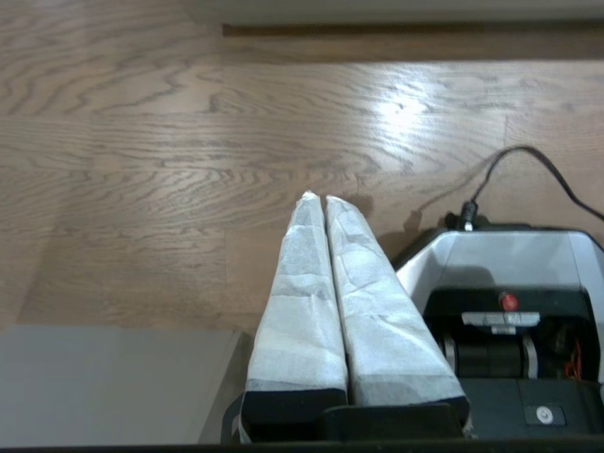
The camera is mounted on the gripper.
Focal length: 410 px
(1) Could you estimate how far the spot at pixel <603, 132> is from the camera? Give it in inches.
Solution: 36
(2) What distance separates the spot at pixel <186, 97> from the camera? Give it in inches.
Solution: 36
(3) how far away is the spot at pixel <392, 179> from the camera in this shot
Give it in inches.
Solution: 37
